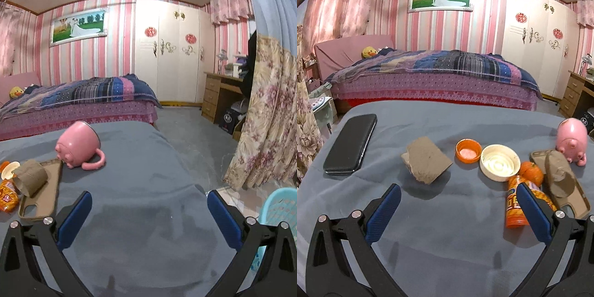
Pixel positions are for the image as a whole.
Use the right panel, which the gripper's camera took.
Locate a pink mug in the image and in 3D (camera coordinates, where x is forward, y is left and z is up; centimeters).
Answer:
[572, 139], at (17.6, -22.6, 1.4)

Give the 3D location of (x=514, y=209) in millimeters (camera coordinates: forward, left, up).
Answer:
(128, -72, -66)

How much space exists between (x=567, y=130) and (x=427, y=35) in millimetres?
3076

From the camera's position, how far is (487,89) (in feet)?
3.154

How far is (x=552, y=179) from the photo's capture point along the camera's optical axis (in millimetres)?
143

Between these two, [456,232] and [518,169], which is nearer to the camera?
[456,232]

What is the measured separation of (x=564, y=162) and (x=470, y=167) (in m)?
0.142

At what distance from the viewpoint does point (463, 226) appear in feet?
0.448

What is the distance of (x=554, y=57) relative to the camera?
5.012 feet

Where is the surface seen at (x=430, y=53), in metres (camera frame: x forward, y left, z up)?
(1.461, 0.208, 1.171)

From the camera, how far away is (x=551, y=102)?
6.352 feet

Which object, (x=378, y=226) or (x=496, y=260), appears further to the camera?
(x=496, y=260)

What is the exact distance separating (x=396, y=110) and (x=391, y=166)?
169mm

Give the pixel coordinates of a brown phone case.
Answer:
(576, 196)

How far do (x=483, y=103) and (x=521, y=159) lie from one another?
0.922m

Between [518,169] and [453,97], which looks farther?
[453,97]

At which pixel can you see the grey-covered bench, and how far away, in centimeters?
(458,251), 11.5 centimeters

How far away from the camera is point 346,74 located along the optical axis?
1017 mm

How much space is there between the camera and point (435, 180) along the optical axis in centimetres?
18.2

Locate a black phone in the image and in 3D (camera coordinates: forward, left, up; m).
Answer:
[351,144], at (0.209, 0.165, 0.006)

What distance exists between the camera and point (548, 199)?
13.9cm
